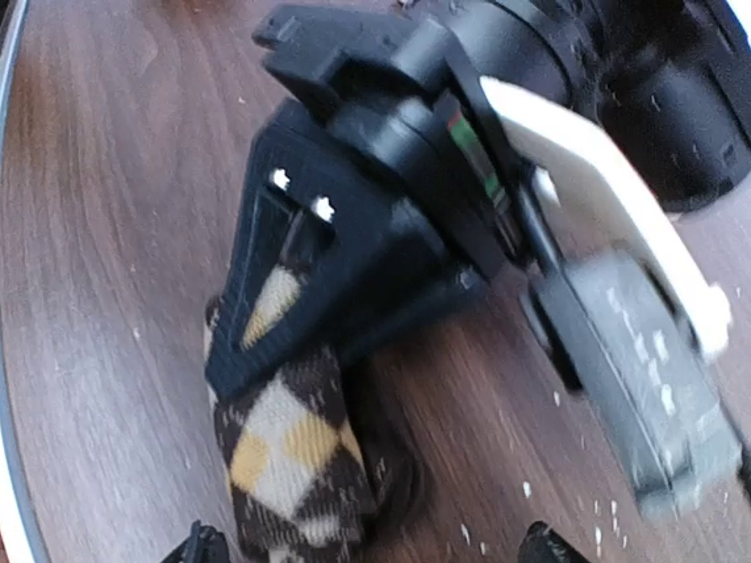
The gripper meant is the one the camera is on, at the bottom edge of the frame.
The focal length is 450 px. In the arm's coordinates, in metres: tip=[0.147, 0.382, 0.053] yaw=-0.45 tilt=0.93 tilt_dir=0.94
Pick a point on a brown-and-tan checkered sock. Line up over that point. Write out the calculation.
Brown-and-tan checkered sock: pixel (291, 453)
Going straight down, the gripper lands at: (361, 550)
Offset right in the picture ≈ -0.018 m
Offset up in the picture ≈ 0.024 m
Picture right, in the arm's axes = (cos(yaw), sin(yaw)) = (cos(-0.45), sin(-0.45)) = (0.900, -0.435)
Picture up, in the arm's axes = (-sin(yaw), cos(yaw)) = (0.435, 0.900)
Move = offset right × picture right + offset up × picture up = -0.018 × (0.900, -0.435) + 0.024 × (0.435, 0.900) = (-0.006, 0.029) m
New position = tip + move = (0.147, 0.382) + (-0.006, 0.029) = (0.141, 0.411) m
Length of the move = √((-0.006)² + 0.029²) = 0.030 m
Lined up to begin with (within 0.02 m)? 0.030 ≥ 0.02, so no
